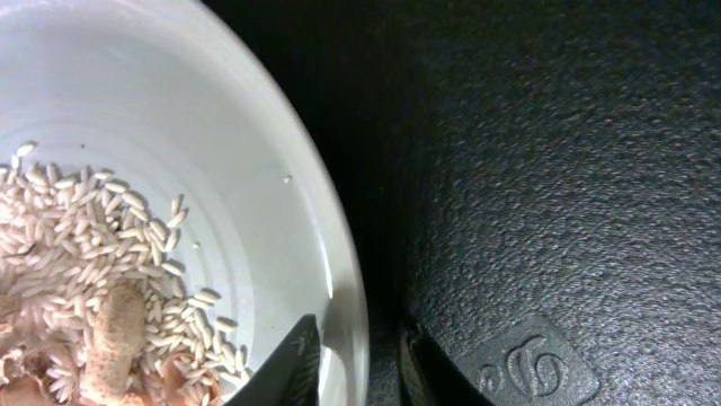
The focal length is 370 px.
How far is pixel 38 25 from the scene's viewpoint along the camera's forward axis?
10.0cm

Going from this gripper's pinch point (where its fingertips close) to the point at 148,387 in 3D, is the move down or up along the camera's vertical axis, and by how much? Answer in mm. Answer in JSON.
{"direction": "down", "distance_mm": 18}

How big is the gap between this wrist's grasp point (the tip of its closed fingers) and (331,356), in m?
0.010

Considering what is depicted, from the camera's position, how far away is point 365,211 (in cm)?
9.5

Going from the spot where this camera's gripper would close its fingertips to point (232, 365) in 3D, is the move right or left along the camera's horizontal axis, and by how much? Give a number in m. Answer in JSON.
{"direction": "left", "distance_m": 0.036}

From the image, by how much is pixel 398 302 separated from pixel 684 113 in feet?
0.256

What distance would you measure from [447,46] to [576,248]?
2.24 inches

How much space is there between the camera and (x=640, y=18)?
0.078 m

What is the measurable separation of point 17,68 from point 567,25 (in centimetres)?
14.7

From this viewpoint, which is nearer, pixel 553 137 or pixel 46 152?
pixel 553 137

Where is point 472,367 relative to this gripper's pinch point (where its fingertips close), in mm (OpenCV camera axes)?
(30, 9, 1)

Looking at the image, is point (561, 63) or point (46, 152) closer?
point (561, 63)

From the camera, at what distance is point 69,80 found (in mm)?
103

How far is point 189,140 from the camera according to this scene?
9.8 centimetres

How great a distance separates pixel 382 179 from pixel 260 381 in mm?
53

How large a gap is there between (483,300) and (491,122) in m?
0.044

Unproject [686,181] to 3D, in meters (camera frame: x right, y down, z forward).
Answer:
(0.072, -0.005, 0.080)

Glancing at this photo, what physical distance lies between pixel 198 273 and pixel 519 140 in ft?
0.301

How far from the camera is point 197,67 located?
9.3cm

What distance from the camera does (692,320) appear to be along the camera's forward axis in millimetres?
84

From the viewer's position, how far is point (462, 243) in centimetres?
9.2

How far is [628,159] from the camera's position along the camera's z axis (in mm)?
82

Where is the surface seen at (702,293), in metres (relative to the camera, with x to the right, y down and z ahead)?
(0.078, 0.021, 0.083)

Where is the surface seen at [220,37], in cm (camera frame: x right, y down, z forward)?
(-3.4, -4.0, 8.8)
